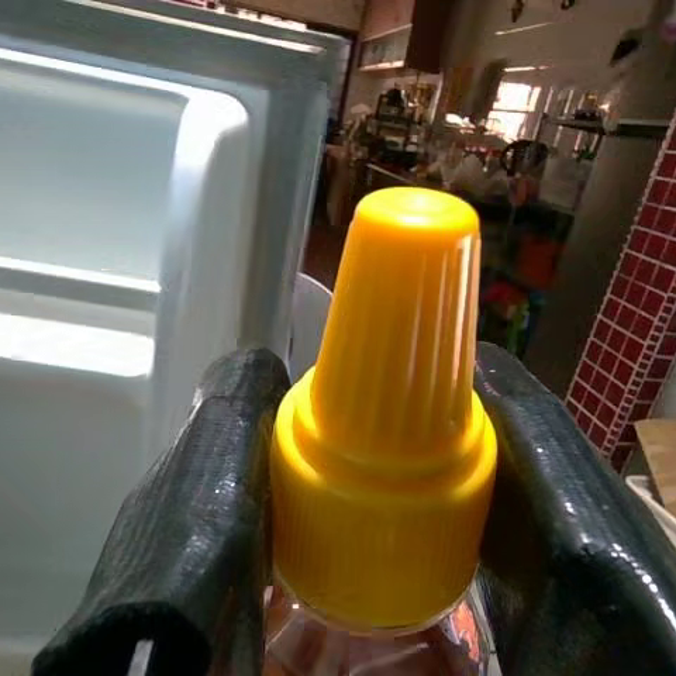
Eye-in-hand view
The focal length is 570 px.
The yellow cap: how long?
Tip to tip, the yellow cap measures about 5.4 cm.
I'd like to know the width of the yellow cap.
Measured across, the yellow cap comes to 2.6 cm.
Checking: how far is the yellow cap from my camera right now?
From the lens, the yellow cap is about 6.3 cm away.
